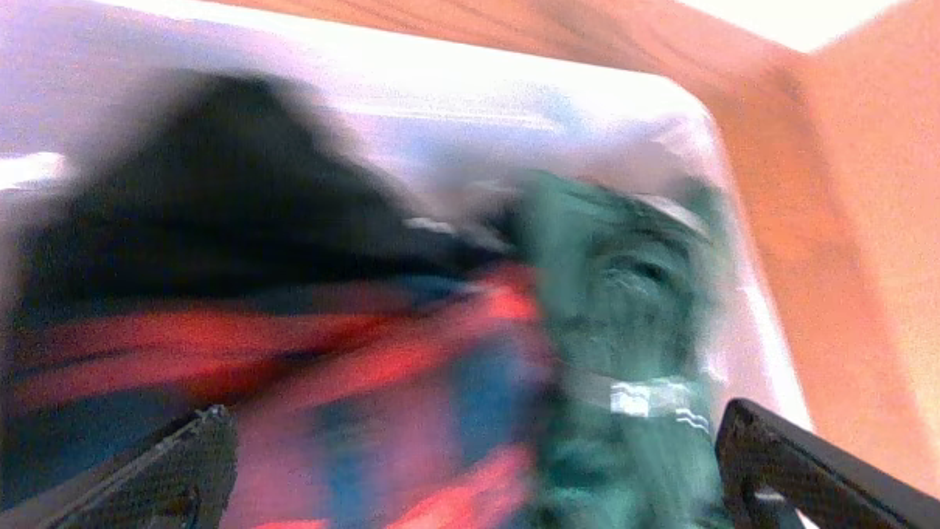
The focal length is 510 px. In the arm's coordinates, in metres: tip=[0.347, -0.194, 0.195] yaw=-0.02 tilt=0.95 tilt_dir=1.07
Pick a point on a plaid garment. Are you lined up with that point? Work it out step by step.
Plaid garment: pixel (384, 391)
Where the gripper would land if lowered vertically: (313, 429)
Offset right in the image: about 0.024 m
Offset up in the image: about 0.013 m
Image right, in the arm's axes = (cos(yaw), sin(yaw)) = (cos(-0.02), sin(-0.02)) = (1.000, -0.020)
Image up, in the arm's axes = (-sin(yaw), cos(yaw)) = (0.020, 1.000)
Move = offset right * image right + offset up * image up = 0.024 * (1.000, -0.020) + 0.013 * (0.020, 1.000) = (0.024, 0.013) m
New position = tip + move = (0.347, -0.194) + (0.024, 0.013) = (0.371, -0.181) m
Length of the move = sqrt(0.024^2 + 0.013^2) = 0.027 m
Lined up (within 0.02 m)? 0.027 >= 0.02, so no
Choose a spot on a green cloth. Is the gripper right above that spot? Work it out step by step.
Green cloth: pixel (628, 265)
Where the gripper would land if lowered vertically: (313, 429)
Offset right in the image: about 0.129 m
Offset up in the image: about 0.073 m
Image right, in the arm's axes = (cos(yaw), sin(yaw)) = (cos(-0.02), sin(-0.02)) = (1.000, -0.020)
Image up, in the arm's axes = (-sin(yaw), cos(yaw)) = (0.020, 1.000)
Move = offset right * image right + offset up * image up = 0.129 * (1.000, -0.020) + 0.073 * (0.020, 1.000) = (0.130, 0.070) m
New position = tip + move = (0.347, -0.194) + (0.130, 0.070) = (0.477, -0.124) m
Length of the move = sqrt(0.130^2 + 0.070^2) = 0.148 m
Lined up (within 0.02 m)? 0.148 >= 0.02, so no
